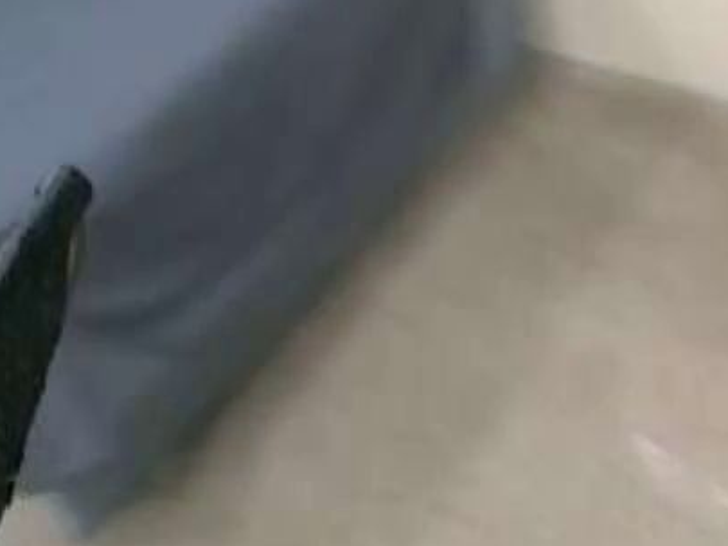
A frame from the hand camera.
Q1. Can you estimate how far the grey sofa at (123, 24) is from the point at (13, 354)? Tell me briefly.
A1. 33.7 in

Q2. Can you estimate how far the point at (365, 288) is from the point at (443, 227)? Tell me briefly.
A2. 4.5 in

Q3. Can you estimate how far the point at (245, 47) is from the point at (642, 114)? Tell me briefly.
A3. 21.4 in

